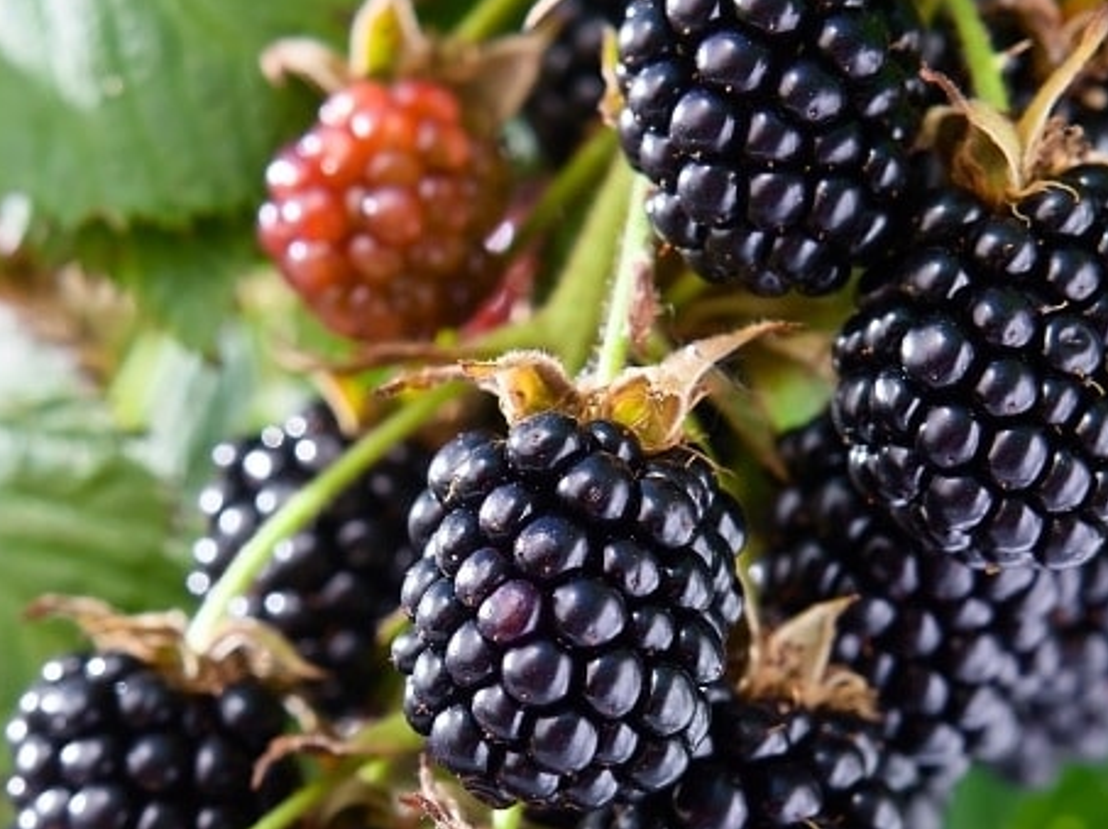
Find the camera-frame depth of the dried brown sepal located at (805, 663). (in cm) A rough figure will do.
approximately 21 centimeters
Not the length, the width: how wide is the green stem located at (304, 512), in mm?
approximately 2 millimeters
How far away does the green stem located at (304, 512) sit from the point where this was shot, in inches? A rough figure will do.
approximately 9 inches
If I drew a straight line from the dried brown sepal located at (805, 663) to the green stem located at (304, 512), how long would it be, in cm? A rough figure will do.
approximately 3 centimeters
